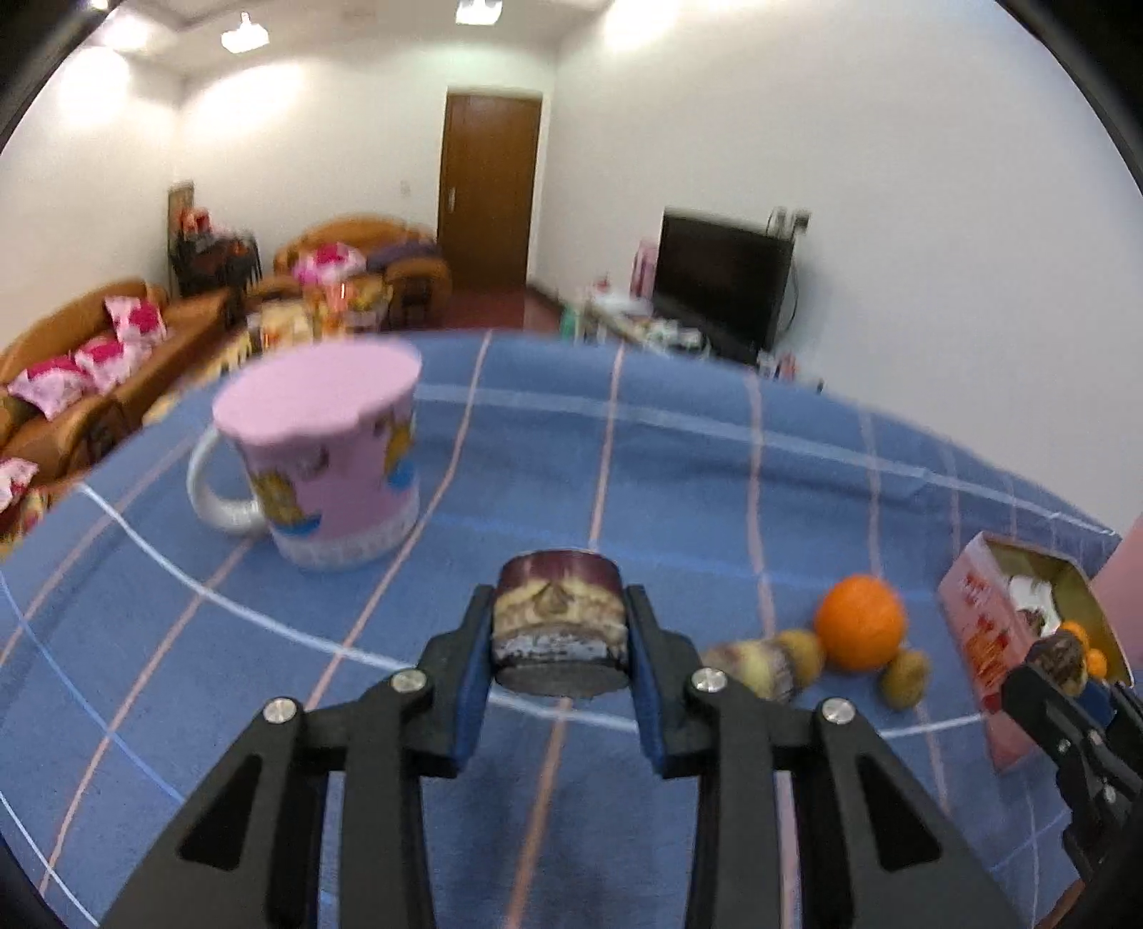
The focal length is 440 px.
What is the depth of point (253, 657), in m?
0.137
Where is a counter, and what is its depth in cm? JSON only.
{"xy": [644, 458], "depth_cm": 25.3}
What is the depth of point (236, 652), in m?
0.136
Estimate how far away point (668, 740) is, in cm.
6.7
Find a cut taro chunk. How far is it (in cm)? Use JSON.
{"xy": [559, 619], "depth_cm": 9.3}
